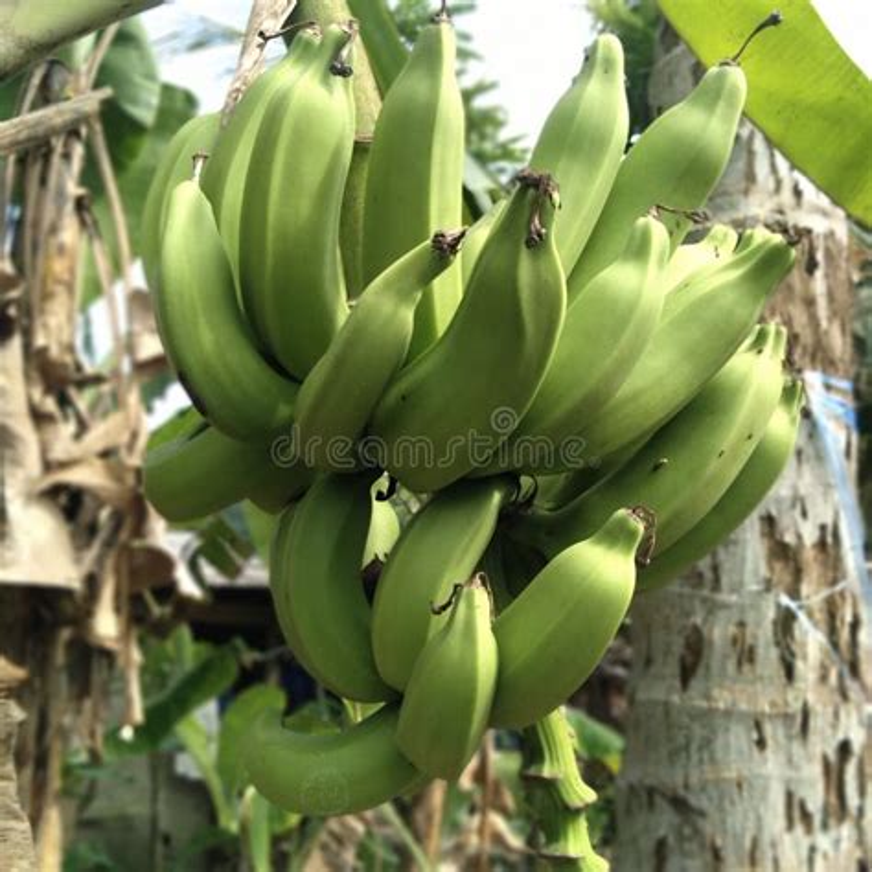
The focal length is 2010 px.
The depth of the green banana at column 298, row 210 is 32 in.
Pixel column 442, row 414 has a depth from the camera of 31 in.
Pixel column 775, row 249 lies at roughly 34 in from the camera.
